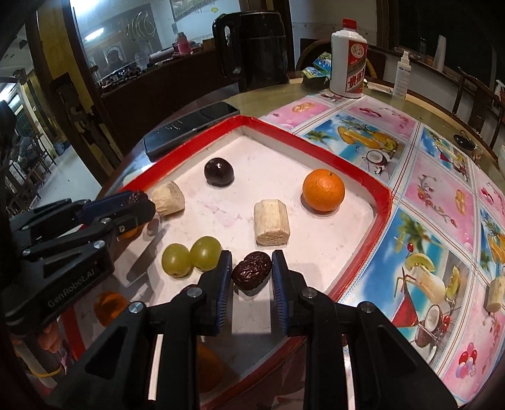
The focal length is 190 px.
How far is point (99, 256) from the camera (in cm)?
7.2
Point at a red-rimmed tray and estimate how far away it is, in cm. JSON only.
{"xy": [383, 202], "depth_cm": 13.9}
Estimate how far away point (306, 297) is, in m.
0.074
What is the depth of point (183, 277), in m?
0.142
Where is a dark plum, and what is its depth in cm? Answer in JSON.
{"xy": [219, 171], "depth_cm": 17.9}
